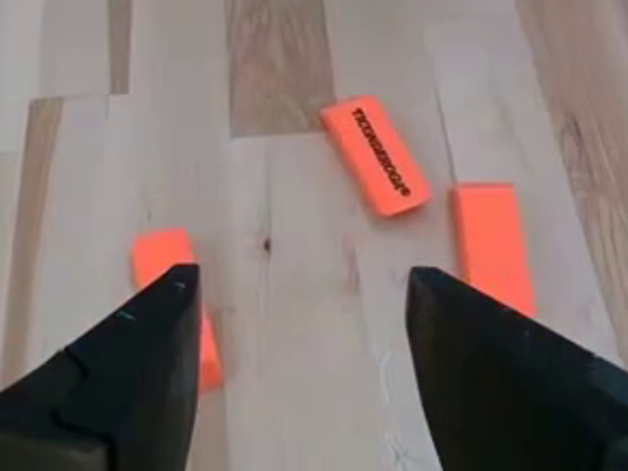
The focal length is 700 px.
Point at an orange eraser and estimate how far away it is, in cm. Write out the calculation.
Position in the image: (379, 160)
Edge pixels: (351, 169), (401, 140)
Span in the image = √((401 - 351)² + (169 - 140)²) = 58 px
Actual span ≈ 2.4 cm
Depth = focal length · actual span / span in the image = 700 · 2.4 / 58 = 29.0 cm
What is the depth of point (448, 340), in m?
0.09
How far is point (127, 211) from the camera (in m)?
0.28
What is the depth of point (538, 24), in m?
0.32
